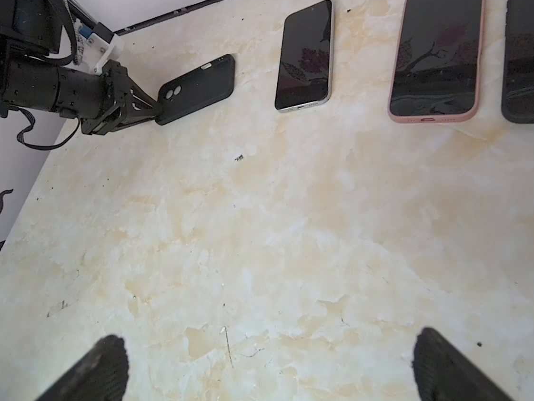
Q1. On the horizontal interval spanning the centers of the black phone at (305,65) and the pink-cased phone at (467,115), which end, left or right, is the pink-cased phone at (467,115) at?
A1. right

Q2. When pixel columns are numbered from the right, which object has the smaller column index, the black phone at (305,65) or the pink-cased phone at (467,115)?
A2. the pink-cased phone

